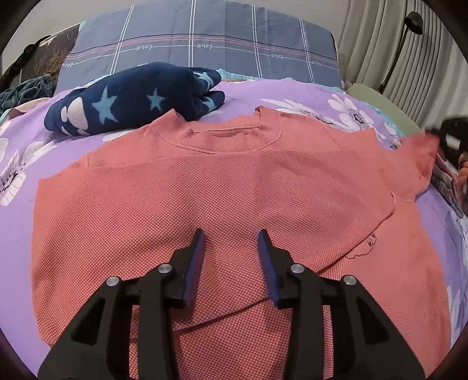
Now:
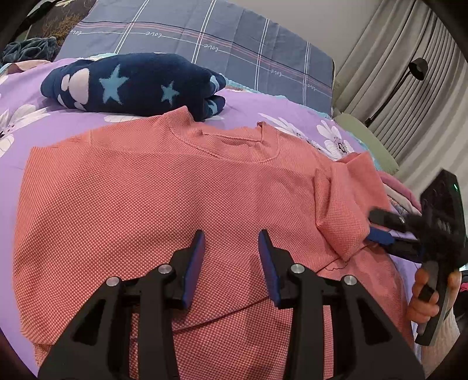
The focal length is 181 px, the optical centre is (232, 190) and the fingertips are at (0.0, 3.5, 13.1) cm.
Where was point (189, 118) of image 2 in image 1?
[178, 120]
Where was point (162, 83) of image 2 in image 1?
[148, 93]
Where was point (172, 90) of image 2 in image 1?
[157, 97]
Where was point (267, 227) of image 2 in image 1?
[269, 219]
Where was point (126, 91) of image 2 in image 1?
[118, 109]
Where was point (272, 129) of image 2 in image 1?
[272, 111]
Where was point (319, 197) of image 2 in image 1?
[333, 175]
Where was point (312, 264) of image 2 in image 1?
[328, 253]
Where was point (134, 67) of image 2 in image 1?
[120, 84]
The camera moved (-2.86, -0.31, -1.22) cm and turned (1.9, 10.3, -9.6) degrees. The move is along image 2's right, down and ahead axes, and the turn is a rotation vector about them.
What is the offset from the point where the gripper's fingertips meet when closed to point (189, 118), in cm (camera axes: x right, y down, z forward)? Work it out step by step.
Same point in image 1: (178, 120)
Lens distortion: small
With the camera's turn undone = (178, 120) rotated by (-1.9, -10.3, 9.6) degrees = (154, 111)
Parallax in x = 154 − 189 = -35 px
Pixels from centre = 154 − 232 = -78 px
Depth = (focal length × move right − pixels from centre × move ahead) / parallax = (181 × (-2.86) − (-78) × (-1.22)) / (-35) = (-517.66 − 95.16) / (-35) = -612.82 / (-35) = 17.5 cm
Right of the camera ≈ -4.5 cm
Down from the camera ≈ -7.5 cm
Offset = (right, down, depth) − fingertips = (-4.5, -7.5, 17.5) − (0.0, 3.5, 13.1) = (-4.5, -11.0, 4.4) cm
Between the fingers? no
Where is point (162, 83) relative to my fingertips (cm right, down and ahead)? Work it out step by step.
Same point in image 1: (148, 93)
Lens distortion: significant, but it mostly cancels in the depth
With the camera's turn undone = (148, 93) rotated by (-1.9, -10.3, 9.6) degrees = (126, 75)
Parallax in x = 126 − 162 = -36 px
Pixels from centre = 126 − 232 = -106 px
Depth = (focal length × move right − pixels from centre × move ahead) / parallax = (181 × (-2.86) − (-106) × (-1.22)) / (-36) = (-517.66 − 129.32) / (-36) = -646.98 / (-36) = 18.0 cm
Right of the camera ≈ -8.4 cm
Down from the camera ≈ -12.9 cm
Offset = (right, down, depth) − fingertips = (-8.4, -12.9, 18.0) − (0.0, 3.5, 13.1) = (-8.4, -16.4, 4.9) cm
Between the fingers? no
